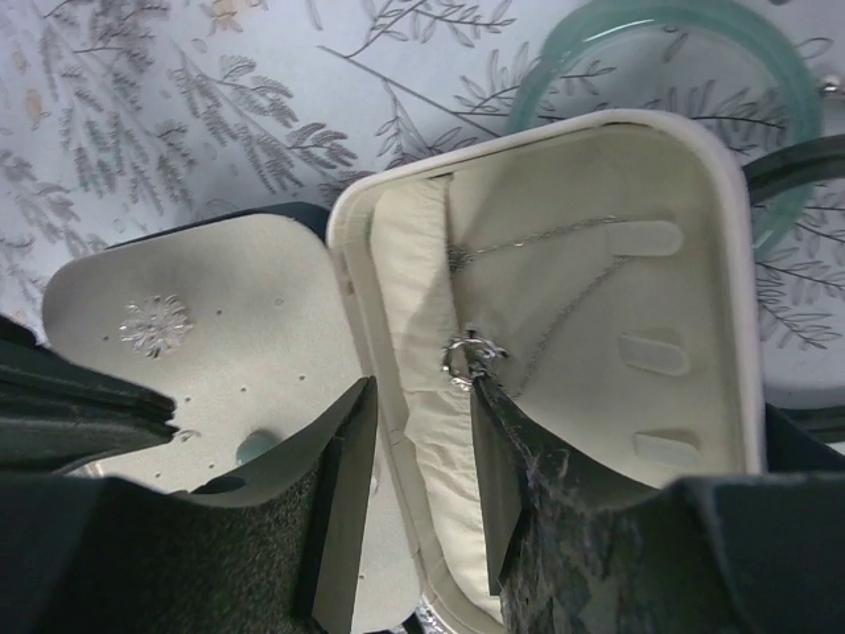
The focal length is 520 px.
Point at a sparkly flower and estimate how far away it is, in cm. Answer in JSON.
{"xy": [156, 324], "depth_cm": 16.2}
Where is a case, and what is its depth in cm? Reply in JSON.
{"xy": [652, 388], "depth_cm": 12.3}
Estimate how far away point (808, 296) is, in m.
0.129
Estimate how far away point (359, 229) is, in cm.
15.4
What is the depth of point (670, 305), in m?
0.114
